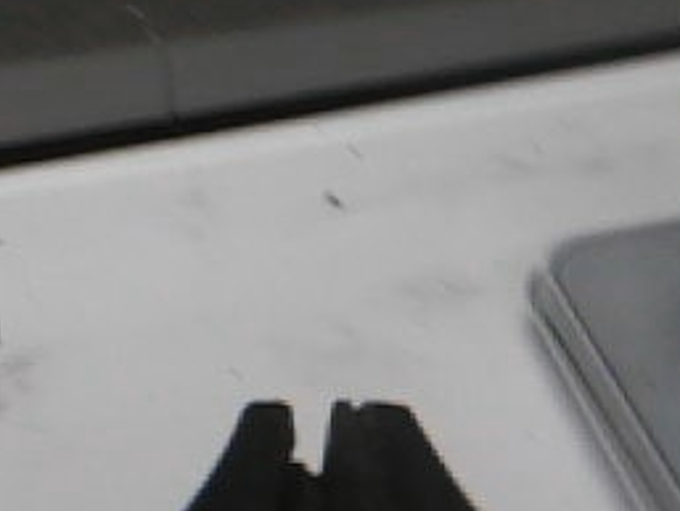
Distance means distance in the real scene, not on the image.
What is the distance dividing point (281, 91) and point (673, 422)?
26.6 centimetres

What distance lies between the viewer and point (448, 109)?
618mm

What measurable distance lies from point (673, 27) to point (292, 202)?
22.5 centimetres

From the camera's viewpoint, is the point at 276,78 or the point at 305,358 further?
the point at 276,78

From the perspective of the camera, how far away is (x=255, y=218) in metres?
0.559

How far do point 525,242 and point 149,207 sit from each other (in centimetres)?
16.2

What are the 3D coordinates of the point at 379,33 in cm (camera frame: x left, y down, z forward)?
(-1.8, -10.3, 59.9)

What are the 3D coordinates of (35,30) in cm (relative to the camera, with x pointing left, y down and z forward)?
(12.9, -9.5, 54.7)

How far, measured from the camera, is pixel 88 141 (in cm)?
59.8

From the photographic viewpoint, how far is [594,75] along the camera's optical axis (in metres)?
0.639

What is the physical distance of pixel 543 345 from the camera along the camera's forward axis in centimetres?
50.1

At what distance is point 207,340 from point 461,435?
0.106 meters

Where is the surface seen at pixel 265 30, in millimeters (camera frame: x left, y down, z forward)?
(33, -101, 580)

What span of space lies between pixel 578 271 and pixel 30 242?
0.229 metres

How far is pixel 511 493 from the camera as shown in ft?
1.468

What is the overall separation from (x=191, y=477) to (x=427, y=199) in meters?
0.178

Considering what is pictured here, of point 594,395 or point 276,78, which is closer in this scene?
point 594,395

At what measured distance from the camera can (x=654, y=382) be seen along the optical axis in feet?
1.429

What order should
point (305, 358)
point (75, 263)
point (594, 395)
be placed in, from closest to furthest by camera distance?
1. point (594, 395)
2. point (305, 358)
3. point (75, 263)

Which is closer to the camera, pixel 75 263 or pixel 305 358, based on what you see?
pixel 305 358

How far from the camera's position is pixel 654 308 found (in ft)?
1.513

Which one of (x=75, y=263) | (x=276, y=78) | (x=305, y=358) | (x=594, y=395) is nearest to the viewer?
(x=594, y=395)

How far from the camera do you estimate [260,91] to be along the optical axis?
60.7 cm
